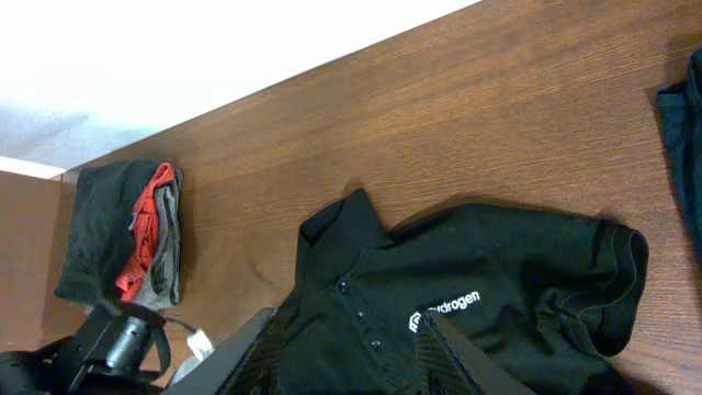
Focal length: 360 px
(1) Range to the shirt at (495, 273)? Tell me briefly.
Solution: About 14.7 inches from the camera.
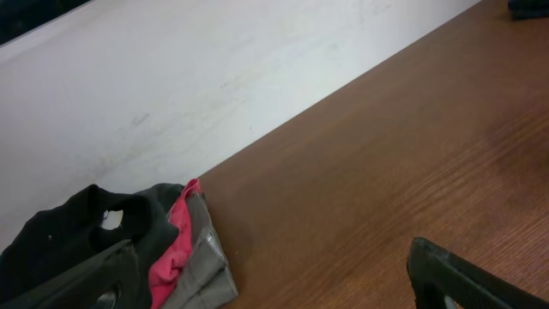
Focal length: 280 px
(2) Range to the pale wall at (214, 77)? Tell me briefly.
Solution: About 22.7 inches from the camera.
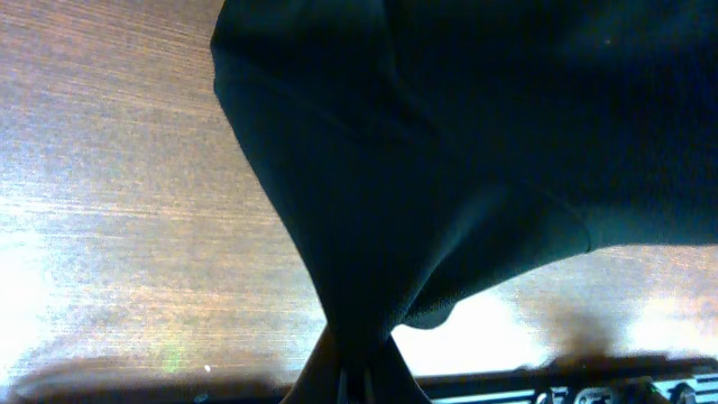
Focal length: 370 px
(3) Range to the surface at (462, 18)? Tell me briefly.
Solution: About 9.1 inches from the camera.
